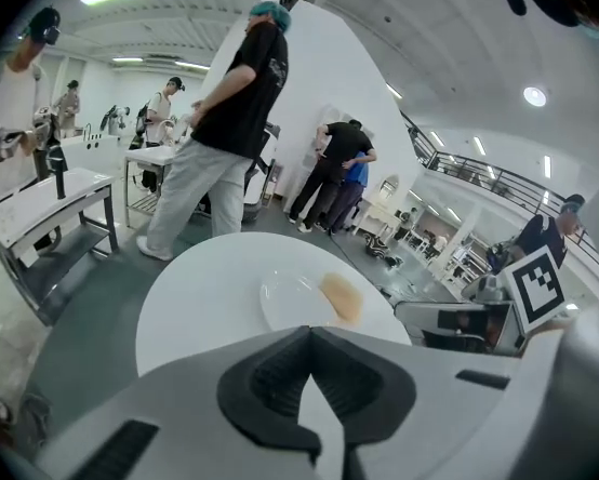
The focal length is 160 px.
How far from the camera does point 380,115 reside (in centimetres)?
237.4

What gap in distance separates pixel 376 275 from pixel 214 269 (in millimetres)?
2254

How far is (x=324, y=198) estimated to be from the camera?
206.0 cm

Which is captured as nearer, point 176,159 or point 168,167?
point 176,159

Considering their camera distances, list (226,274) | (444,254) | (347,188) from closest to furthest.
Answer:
1. (226,274)
2. (347,188)
3. (444,254)

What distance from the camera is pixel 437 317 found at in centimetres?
12.5

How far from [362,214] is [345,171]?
4.401 feet

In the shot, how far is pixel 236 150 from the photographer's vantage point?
67.9 centimetres

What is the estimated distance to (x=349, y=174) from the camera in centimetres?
214.7

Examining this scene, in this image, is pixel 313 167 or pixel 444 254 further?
pixel 444 254

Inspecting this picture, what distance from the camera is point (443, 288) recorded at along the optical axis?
9.994 feet

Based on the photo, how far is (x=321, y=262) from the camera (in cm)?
43.3

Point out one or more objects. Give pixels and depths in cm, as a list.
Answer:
- plate (290,297): 28.9 cm
- sponge (342,297): 28.9 cm

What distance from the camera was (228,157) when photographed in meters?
0.69

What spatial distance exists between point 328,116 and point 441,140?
6314 mm

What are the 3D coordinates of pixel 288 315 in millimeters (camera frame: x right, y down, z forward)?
(-20, 125, 255)

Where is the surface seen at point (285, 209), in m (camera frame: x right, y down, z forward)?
(-0.218, -0.494, 2.582)

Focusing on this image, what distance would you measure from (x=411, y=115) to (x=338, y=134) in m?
6.90
